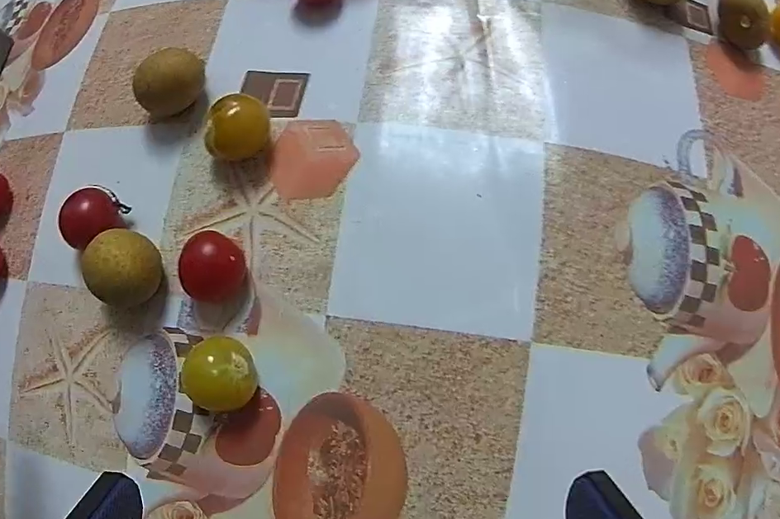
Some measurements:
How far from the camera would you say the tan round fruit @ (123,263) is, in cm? 14.3
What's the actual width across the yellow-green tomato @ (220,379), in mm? 22
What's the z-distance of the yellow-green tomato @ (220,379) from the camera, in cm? 13.9
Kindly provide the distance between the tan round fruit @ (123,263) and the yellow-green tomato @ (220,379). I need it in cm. 4.7
